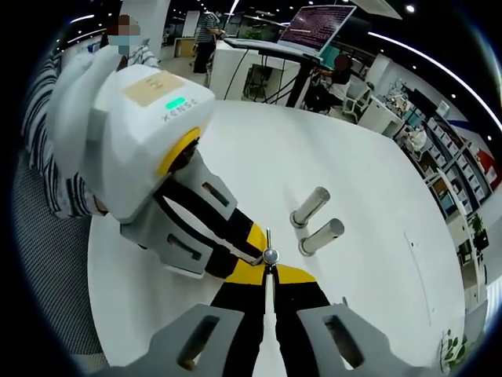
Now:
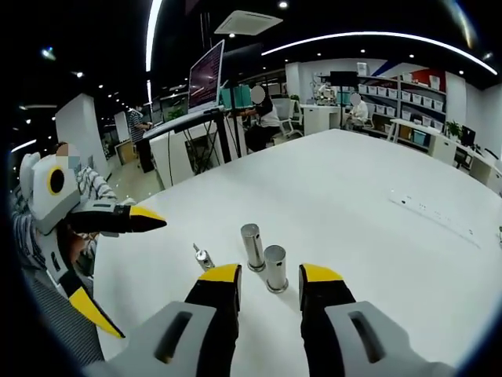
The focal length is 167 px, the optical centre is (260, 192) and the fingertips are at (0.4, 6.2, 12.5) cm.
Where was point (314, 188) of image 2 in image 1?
[362, 184]
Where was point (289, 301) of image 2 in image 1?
[308, 266]
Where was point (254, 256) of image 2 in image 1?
[305, 214]
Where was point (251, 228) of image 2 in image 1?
[324, 193]
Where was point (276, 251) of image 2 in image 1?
[338, 226]
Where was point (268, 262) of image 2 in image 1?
[325, 230]
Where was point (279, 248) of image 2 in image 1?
[341, 225]
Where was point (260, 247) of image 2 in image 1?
[316, 211]
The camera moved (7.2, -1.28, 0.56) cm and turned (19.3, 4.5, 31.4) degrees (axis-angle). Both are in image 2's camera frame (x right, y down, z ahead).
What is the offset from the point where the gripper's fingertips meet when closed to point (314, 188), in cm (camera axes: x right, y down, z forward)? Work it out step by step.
In image 1: (362, 184)
Lens distortion: too large to triangulate
Depth by eye ≈ 34.4 cm
Right of the camera ≈ 11.6 cm
Down from the camera ≈ -0.9 cm
Offset = (right, down, depth) − fingertips = (11.6, -0.9, 34.4) − (0.4, 6.2, 12.5) = (11.2, -7.1, 21.9) cm
Between the fingers? no
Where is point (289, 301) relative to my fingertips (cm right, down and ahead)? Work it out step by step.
In image 1: (308, 266)
Lens distortion: too large to triangulate
Depth by eye ≈ 15.2 cm
Right of the camera ≈ 3.1 cm
Down from the camera ≈ 11.9 cm
Offset = (right, down, depth) − fingertips = (3.1, 11.9, 15.2) − (0.4, 6.2, 12.5) = (2.7, 5.7, 2.7) cm
Between the fingers? no
